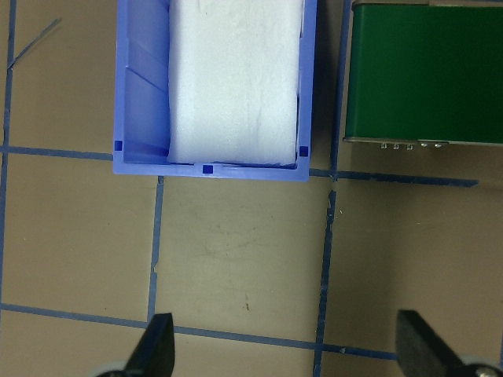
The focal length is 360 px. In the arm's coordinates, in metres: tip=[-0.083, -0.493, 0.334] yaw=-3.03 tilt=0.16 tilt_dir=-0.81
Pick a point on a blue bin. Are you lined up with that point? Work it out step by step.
Blue bin: at (142, 101)
Going straight down, the gripper lands at: (289, 234)
Error right in the image ≈ -0.160 m
Error up in the image ≈ 0.163 m
Image right, in the arm's axes = (cos(yaw), sin(yaw)) = (cos(-3.03), sin(-3.03)) = (-0.994, -0.111)
Image up, in the arm's axes = (-sin(yaw), cos(yaw)) = (0.111, -0.994)
Move = error right * image right + error up * image up = -0.160 * (-0.994, -0.111) + 0.163 * (0.111, -0.994) = (0.177, -0.144) m
Target = tip + move = (-0.083, -0.493) + (0.177, -0.144) = (0.094, -0.637) m
Length of the move = sqrt(0.177^2 + (-0.144)^2) = 0.228 m
Lined up (within 0.02 m)? 0.228 >= 0.02, so no
